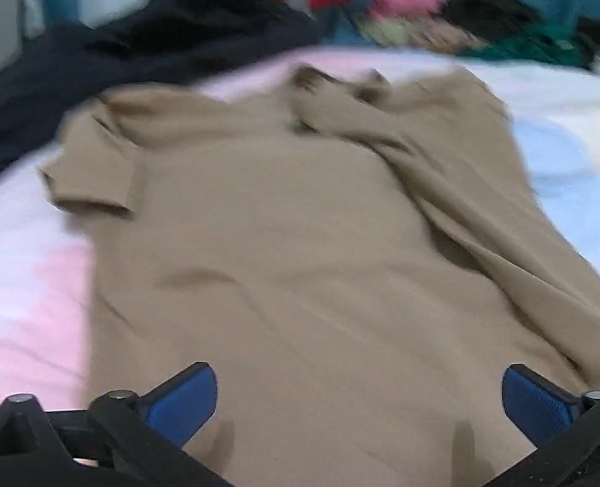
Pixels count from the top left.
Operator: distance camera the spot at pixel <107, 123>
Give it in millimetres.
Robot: Approximately 342 mm.
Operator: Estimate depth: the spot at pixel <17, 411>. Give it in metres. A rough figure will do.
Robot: Estimated at 0.08 m.
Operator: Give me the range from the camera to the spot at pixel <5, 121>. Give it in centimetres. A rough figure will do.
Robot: Around 43 cm.
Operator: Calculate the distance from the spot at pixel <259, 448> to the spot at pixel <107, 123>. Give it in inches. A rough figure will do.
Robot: Roughly 11 in in a straight line.
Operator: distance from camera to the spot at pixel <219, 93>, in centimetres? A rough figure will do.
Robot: Approximately 52 cm.
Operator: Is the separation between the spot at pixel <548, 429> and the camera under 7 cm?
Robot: no
